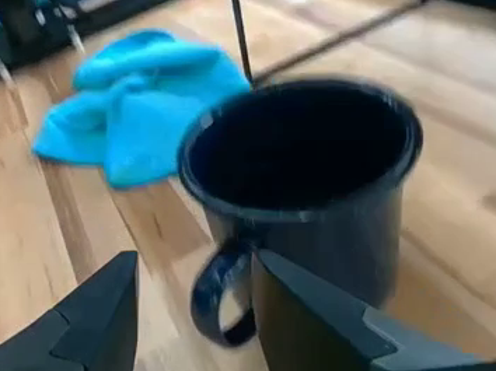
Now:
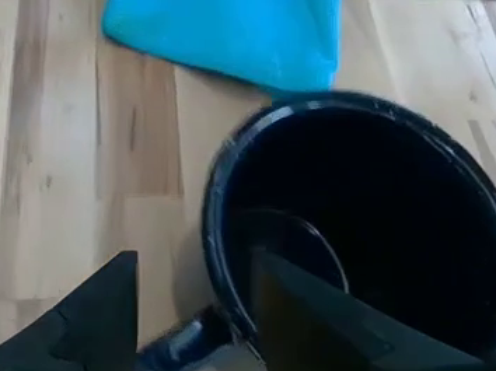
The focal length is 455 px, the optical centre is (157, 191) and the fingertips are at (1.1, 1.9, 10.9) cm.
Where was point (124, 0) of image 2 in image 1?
[115, 161]
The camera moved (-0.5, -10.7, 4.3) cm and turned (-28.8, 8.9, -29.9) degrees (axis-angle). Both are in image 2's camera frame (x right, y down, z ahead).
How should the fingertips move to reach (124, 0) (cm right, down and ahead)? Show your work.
Same point in image 1: (115, 161)
Lens distortion: small
Corrected for the turn = (115, 161) rotated by (28.8, -8.9, 29.9) degrees = (123, -136)
Shift in y = -136 - 0 = -136 px
Pixels from centre = -136 - 191 = -327 px
Depth = (focal length × move down - pixels from centre × move ahead) / shift = (455 × (-10.7) - (-327) × 4.3) / (-136) = (-4868.5 - (-1406.1)) / (-136) = -3462.4 / (-136) = 25.5 cm
Right of the camera = (x - centre x) × depth / focal length = (124 - 157) × 25.5 / 455 = -1.8 cm
Down from the camera = (y - centre y) × depth / focal length = (0 - 191) × 25.5 / 455 = -10.7 cm
Offset = (right, down, depth) - fingertips = (-1.8, -10.7, 25.5) - (1.1, 1.9, 10.9) = (-2.9, -12.6, 14.6) cm
Between the fingers? no
